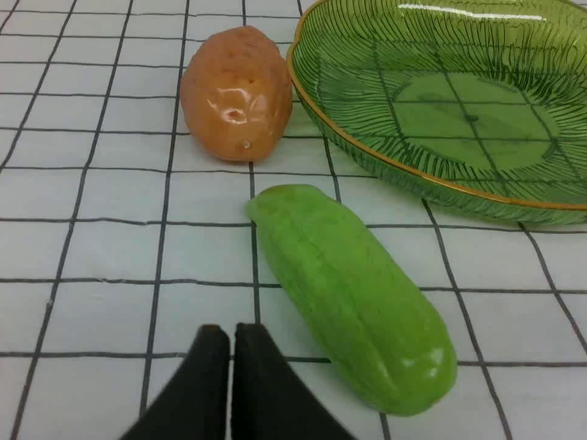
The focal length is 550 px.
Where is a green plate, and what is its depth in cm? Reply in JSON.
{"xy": [454, 89], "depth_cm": 38.9}
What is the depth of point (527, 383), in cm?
23.6
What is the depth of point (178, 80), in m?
0.388
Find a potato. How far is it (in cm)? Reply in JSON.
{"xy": [236, 86], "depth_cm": 28.8}
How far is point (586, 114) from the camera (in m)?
0.367
